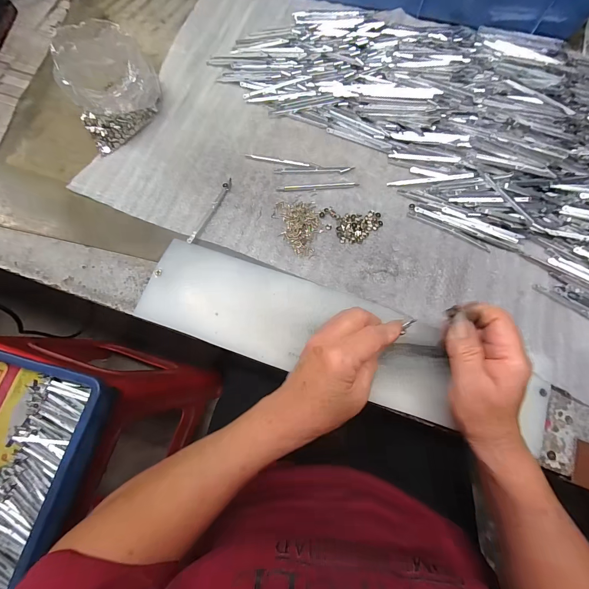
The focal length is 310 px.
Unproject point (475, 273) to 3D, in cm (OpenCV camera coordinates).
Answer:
(19.2, -2.2, 33.4)

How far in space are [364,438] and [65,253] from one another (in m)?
0.426

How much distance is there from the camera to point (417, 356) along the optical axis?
1.000 ft

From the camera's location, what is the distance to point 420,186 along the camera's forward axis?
0.357 m

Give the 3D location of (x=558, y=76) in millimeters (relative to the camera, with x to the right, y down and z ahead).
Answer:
(302, -250, 360)

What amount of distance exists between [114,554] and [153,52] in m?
0.548

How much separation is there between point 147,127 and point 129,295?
21.1 centimetres

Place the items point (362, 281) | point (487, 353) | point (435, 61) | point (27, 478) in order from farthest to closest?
point (27, 478) > point (435, 61) > point (362, 281) > point (487, 353)

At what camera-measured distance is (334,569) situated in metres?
0.212

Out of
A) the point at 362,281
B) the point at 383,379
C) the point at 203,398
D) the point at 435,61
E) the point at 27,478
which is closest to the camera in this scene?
the point at 383,379

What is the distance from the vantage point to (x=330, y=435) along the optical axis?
0.420 m

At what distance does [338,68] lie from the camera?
0.387 m

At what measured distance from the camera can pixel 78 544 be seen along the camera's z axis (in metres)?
0.222

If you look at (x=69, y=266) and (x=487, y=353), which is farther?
(x=69, y=266)

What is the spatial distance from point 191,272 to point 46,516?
1.093 feet

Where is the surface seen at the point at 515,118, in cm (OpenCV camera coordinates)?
(23.8, -18.9, 33.8)

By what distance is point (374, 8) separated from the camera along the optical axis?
427 millimetres

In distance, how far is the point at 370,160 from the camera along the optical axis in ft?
1.231

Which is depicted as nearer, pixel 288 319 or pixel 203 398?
pixel 288 319

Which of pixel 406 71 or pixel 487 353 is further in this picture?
pixel 406 71

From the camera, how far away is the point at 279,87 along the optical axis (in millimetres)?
394

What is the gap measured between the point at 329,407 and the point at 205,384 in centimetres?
64.8

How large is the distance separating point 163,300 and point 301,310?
142mm
